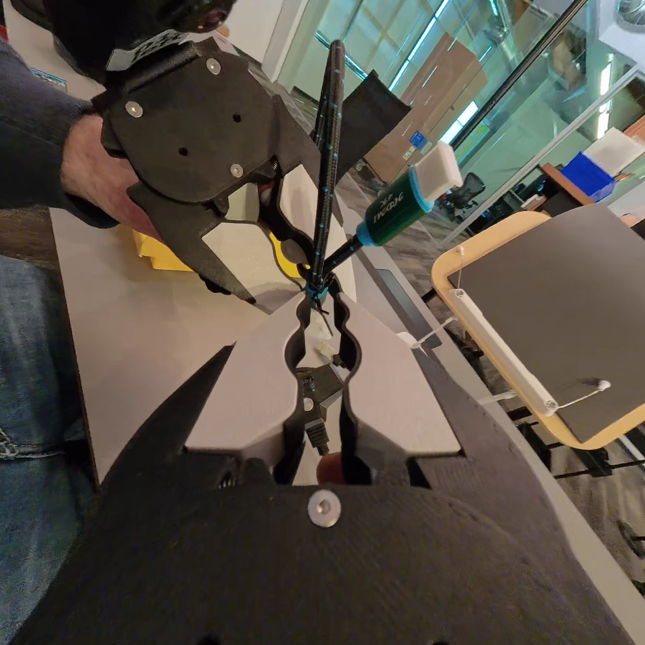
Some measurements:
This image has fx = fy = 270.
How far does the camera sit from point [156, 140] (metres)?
Maybe 0.114 metres.

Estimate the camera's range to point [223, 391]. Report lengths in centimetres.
7.8 centimetres from the camera.

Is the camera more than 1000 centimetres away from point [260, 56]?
no

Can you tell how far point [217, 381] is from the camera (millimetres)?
About 81 millimetres.

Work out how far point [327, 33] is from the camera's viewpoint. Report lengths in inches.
Somewhere near 165.2 inches.

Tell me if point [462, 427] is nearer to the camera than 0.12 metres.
yes

